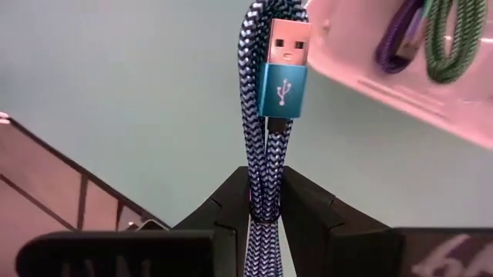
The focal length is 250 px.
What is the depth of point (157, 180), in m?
0.310
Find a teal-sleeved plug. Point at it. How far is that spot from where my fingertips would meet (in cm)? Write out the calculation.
Where the fingertips would meet: pixel (269, 179), depth ≈ 10.9 cm
Teal-sleeved plug: pixel (283, 77), depth ≈ 8.4 cm
Ahead = object depth - fingertip depth = 8.4 - 10.9 = -2.5 cm
Right of the fingertips ≈ 0.2 cm
Down from the fingertips ≈ -3.8 cm
Straight-line distance = sqrt(ahead^2 + right^2 + down^2) = sqrt((-2.5)^2 + 0.2^2 + (-3.8)^2) = 4.6 cm
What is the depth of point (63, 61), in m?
0.307
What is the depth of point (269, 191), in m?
0.093
